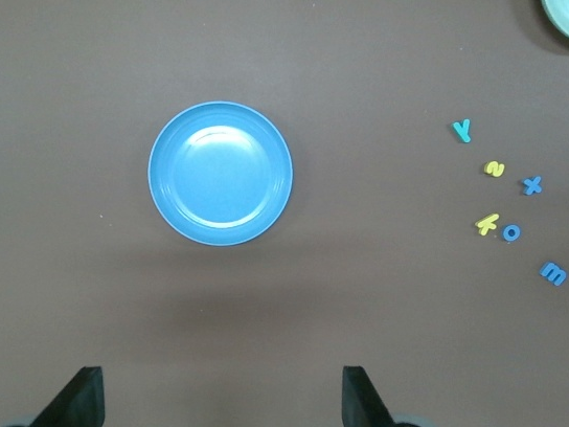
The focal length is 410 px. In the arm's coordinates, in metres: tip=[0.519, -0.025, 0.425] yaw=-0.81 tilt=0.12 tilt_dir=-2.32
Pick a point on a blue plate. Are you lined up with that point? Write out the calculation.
Blue plate: at (220, 159)
Spot straight below the gripper: (240, 206)
Error right in the image ≈ -0.027 m
Error up in the image ≈ 0.066 m
Image right, in the arm's axes = (cos(yaw), sin(yaw)) = (cos(-0.81), sin(-0.81)) = (0.689, -0.724)
Image up, in the arm's axes = (-sin(yaw), cos(yaw)) = (0.724, 0.689)
Move = error right × image right + error up × image up = -0.027 × (0.689, -0.724) + 0.066 × (0.724, 0.689) = (0.029, 0.065) m
New position = tip + move = (0.519, -0.025) + (0.029, 0.065) = (0.548, 0.040) m
Length of the move = √(0.029² + 0.065²) = 0.071 m
Lined up (within 0.02 m)? 0.071 ≥ 0.02, so no
